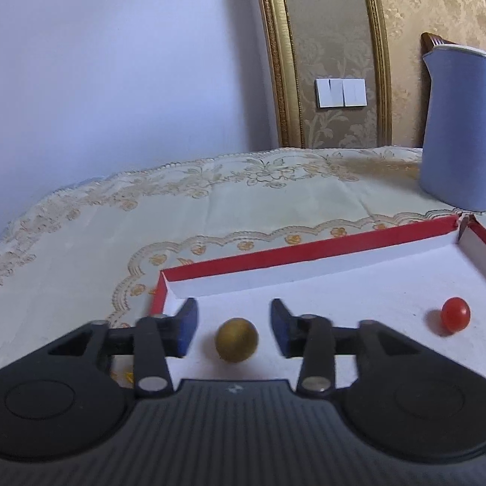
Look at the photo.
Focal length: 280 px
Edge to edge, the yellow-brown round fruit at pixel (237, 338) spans 1.2in.
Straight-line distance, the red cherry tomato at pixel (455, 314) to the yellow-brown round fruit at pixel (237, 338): 6.6in.
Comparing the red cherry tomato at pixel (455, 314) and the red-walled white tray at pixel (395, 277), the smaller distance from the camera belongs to the red cherry tomato.
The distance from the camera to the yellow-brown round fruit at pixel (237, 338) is 7.0in.
